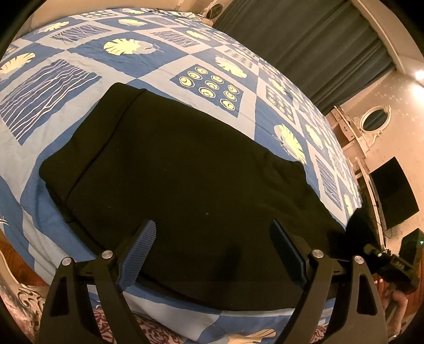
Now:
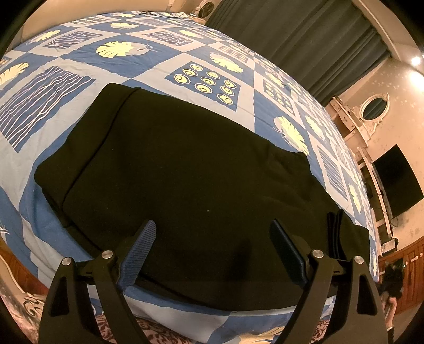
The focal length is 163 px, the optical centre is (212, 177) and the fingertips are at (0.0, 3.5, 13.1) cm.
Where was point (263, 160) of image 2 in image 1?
[261, 168]
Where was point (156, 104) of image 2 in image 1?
[161, 108]
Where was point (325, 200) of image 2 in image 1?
[319, 209]
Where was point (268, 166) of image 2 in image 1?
[265, 174]
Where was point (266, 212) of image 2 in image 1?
[262, 218]
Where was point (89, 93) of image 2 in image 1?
[95, 90]
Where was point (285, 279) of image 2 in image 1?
[275, 282]
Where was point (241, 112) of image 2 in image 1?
[242, 119]
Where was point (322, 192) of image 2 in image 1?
[317, 202]
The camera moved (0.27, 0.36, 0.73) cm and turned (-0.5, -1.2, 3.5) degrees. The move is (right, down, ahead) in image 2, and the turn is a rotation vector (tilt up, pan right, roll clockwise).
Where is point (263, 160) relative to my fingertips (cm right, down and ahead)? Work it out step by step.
Same point in image 1: (261, 168)
Lens distortion: small
Without the rotation = (261, 168) rotated by (0.5, 1.2, -3.5) degrees = (264, 163)
Shift in y = 163 - 160 = 3 px, too small to triangulate
Depth by eye: about 20.4 cm
Right of the camera: about 6.7 cm
Down from the camera: about -2.2 cm
Offset = (right, down, depth) - fingertips = (6.7, -2.2, 20.4) - (0.0, 3.5, 13.1) = (6.7, -5.7, 7.3) cm
Between the fingers? no
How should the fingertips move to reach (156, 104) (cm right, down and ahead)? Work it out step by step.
Same point in image 1: (161, 108)
Lens distortion: too large to triangulate
Depth by eye: about 14.9 cm
Right of the camera: about -5.7 cm
Down from the camera: about -7.5 cm
Offset = (right, down, depth) - fingertips = (-5.7, -7.5, 14.9) - (0.0, 3.5, 13.1) = (-5.7, -11.0, 1.8) cm
Between the fingers? no
